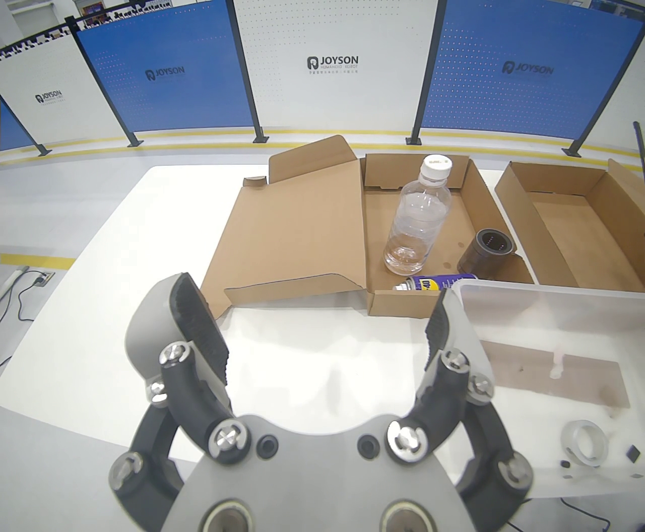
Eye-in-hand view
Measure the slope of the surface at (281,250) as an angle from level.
13 deg.
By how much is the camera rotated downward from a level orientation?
53 deg.
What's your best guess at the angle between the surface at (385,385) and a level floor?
0 deg.
